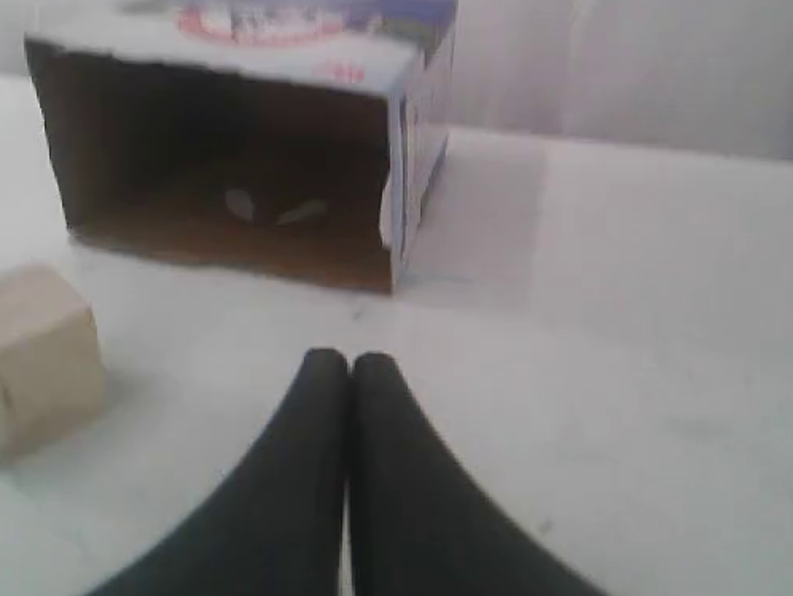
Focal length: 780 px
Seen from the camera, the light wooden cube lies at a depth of 36.9 centimetres.
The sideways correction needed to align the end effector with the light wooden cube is 15.0 centimetres left.
